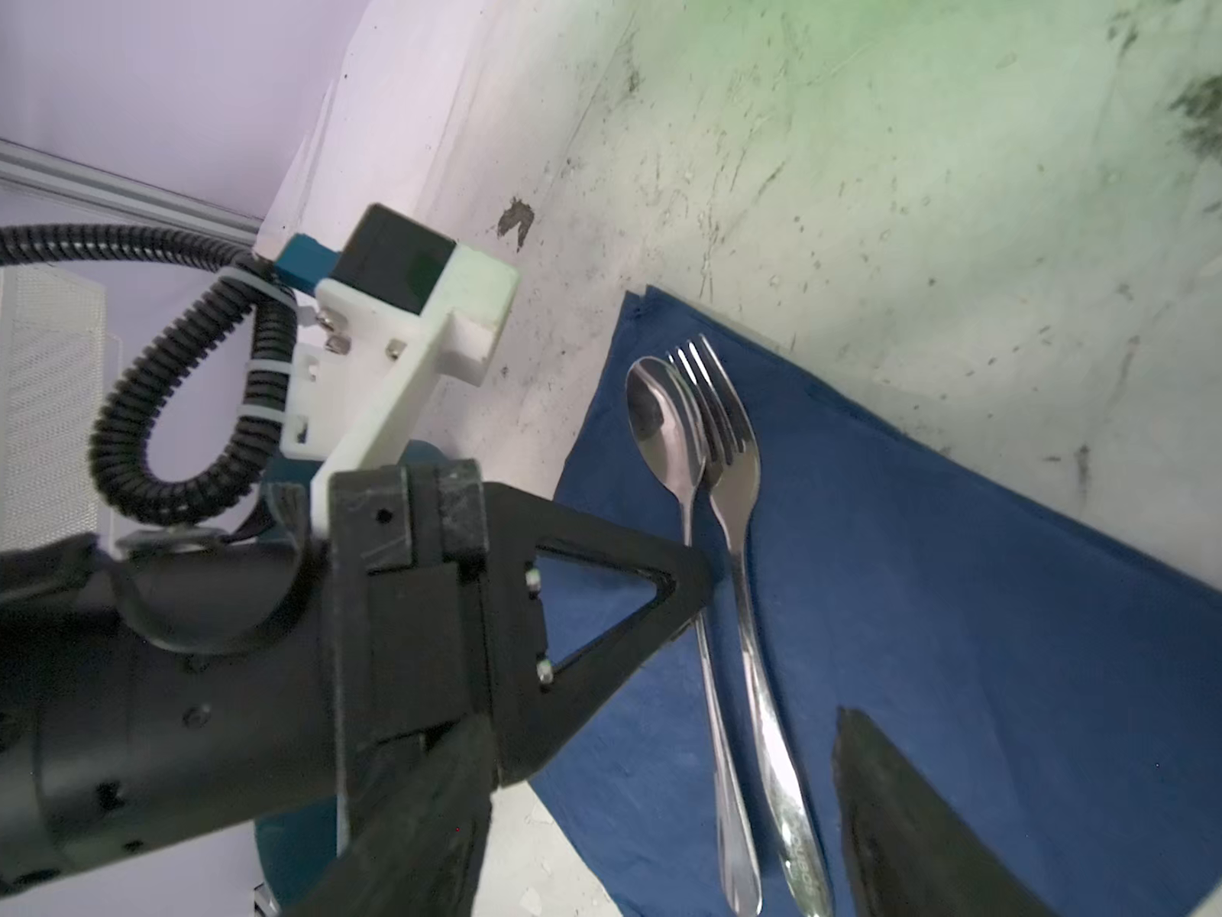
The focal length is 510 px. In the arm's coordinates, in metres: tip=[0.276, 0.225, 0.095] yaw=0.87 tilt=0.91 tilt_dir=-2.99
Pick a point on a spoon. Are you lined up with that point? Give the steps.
Spoon: pixel (666, 425)
Where the gripper would land if lowered vertically: (827, 645)
Error right in the image ~ -0.054 m
Error up in the image ~ 0.063 m
Image right, in the arm's axes = (cos(yaw), sin(yaw)) = (cos(0.87), sin(0.87)) = (0.645, 0.764)
Image up, in the arm's axes = (-sin(yaw), cos(yaw)) = (-0.764, 0.645)
Move = error right * image right + error up * image up = -0.054 * (0.645, 0.764) + 0.063 * (-0.764, 0.645) = (-0.083, -0.001) m
Goal = tip + move = (0.276, 0.225) + (-0.083, -0.001) = (0.193, 0.224) m
Length of the move = sqrt((-0.083)**2 + (-0.001)**2) = 0.083 m
Lined up (within 0.02 m)? 0.083 >= 0.02, so no
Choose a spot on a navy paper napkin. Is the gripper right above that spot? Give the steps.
Navy paper napkin: pixel (1114, 714)
Where the gripper would land if lowered vertically: (827, 645)
Error right in the image ~ 0.061 m
Error up in the image ~ -0.002 m
Image right, in the arm's axes = (cos(yaw), sin(yaw)) = (cos(0.87), sin(0.87)) = (0.645, 0.764)
Image up, in the arm's axes = (-sin(yaw), cos(yaw)) = (-0.764, 0.645)
Move = error right * image right + error up * image up = 0.061 * (0.645, 0.764) + (-0.002) * (-0.764, 0.645) = (0.041, 0.045) m
Goal = tip + move = (0.276, 0.225) + (0.041, 0.045) = (0.317, 0.270) m
Length of the move = sqrt(0.041**2 + 0.045**2) = 0.061 m
Lined up (within 0.02 m)? 0.061 >= 0.02, so no
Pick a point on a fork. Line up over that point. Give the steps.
Fork: pixel (732, 466)
Where the gripper would land if lowered vertically: (827, 645)
Error right in the image ~ -0.031 m
Error up in the image ~ 0.049 m
Image right, in the arm's axes = (cos(yaw), sin(yaw)) = (cos(0.87), sin(0.87)) = (0.645, 0.764)
Image up, in the arm's axes = (-sin(yaw), cos(yaw)) = (-0.764, 0.645)
Move = error right * image right + error up * image up = -0.031 * (0.645, 0.764) + 0.049 * (-0.764, 0.645) = (-0.057, 0.008) m
Goal = tip + move = (0.276, 0.225) + (-0.057, 0.008) = (0.219, 0.233) m
Length of the move = sqrt((-0.057)**2 + 0.008**2) = 0.058 m
Lined up before the move (within 0.02 m)? 0.058 >= 0.02, so no
